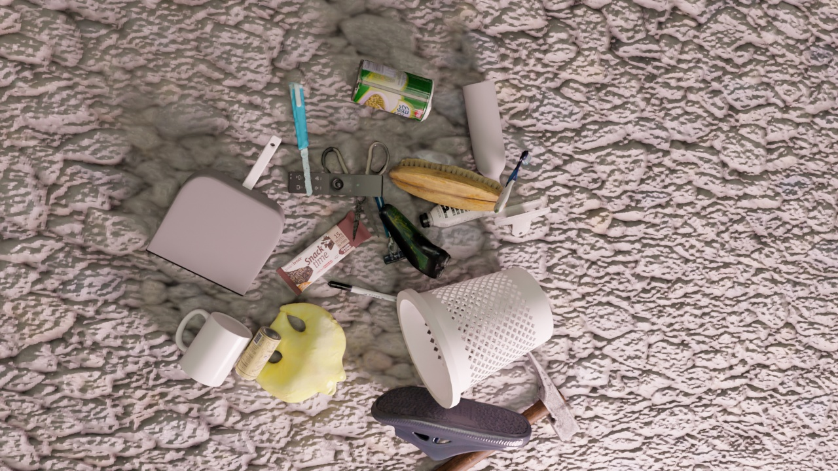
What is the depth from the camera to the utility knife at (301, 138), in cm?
93.9
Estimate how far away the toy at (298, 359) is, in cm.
97.6
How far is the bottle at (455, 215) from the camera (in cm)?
100.2
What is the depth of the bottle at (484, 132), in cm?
99.0
